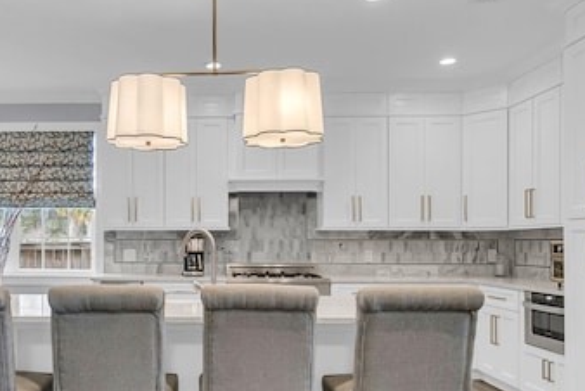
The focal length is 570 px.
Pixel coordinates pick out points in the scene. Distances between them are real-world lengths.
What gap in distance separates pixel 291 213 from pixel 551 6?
2629 millimetres

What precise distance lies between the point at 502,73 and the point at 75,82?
12.0 ft

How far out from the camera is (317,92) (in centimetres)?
250

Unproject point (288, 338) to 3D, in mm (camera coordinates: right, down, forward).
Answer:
(-18, 506, 2017)

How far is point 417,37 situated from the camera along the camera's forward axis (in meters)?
4.41

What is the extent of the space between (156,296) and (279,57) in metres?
3.09

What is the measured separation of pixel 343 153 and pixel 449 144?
93cm

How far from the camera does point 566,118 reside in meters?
3.83

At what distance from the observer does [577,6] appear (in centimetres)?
381

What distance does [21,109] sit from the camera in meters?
5.42

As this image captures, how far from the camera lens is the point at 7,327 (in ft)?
6.15

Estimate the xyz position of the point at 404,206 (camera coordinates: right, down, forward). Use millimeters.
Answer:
(964, 122, 5429)

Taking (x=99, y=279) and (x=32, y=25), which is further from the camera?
(x=99, y=279)

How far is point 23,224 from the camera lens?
5436 millimetres

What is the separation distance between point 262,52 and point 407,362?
3.04 m

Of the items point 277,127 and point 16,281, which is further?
point 16,281

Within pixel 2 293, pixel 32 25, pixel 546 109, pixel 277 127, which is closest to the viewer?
pixel 2 293

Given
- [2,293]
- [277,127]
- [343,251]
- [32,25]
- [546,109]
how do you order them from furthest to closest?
[343,251]
[546,109]
[32,25]
[277,127]
[2,293]

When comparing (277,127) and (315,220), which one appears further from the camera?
(315,220)

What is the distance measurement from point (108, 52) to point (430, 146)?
291cm

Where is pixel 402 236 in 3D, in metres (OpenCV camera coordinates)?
(1.01, 0.41, 5.74)

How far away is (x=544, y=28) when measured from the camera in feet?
14.5

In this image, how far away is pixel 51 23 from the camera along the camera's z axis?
3.71 meters
